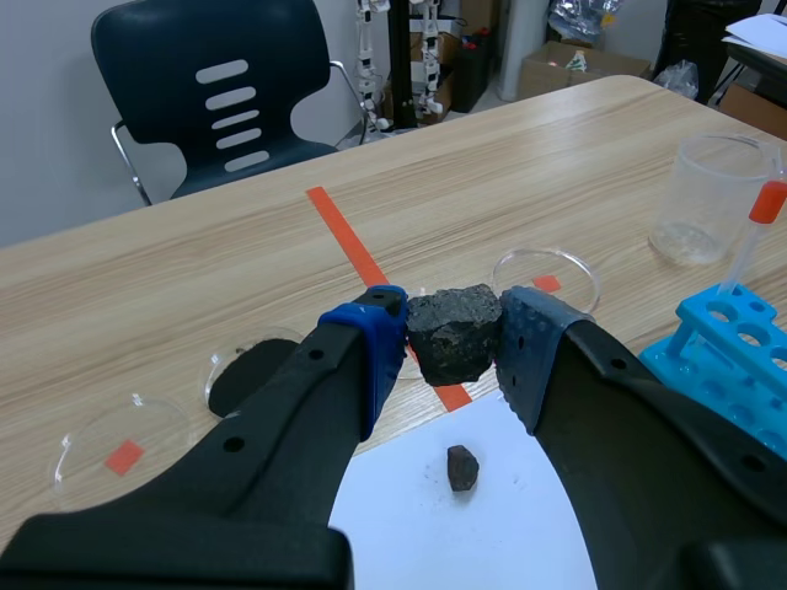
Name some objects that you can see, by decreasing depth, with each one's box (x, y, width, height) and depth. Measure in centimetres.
1. cardboard box: [382, 71, 73, 54]; 232.2 cm
2. cardboard box: [409, 32, 51, 33]; 226.6 cm
3. cardboard box: [518, 42, 133, 58]; 226.3 cm
4. black trash bag: [653, 0, 108, 104]; 195.0 cm
5. dark blue chair: [91, 0, 267, 205]; 101.0 cm
6. clear petri dish: [492, 250, 108, 63]; 43.6 cm
7. clear petri dish: [199, 326, 105, 78]; 39.5 cm
8. clear plastic cup: [649, 135, 132, 128]; 37.9 cm
9. clear petri dish: [52, 395, 144, 116]; 33.7 cm
10. white paper: [331, 392, 265, 198]; 29.2 cm
11. blue test tube rack: [639, 285, 148, 175]; 28.9 cm
12. test tube with red cap: [718, 181, 69, 115]; 26.3 cm

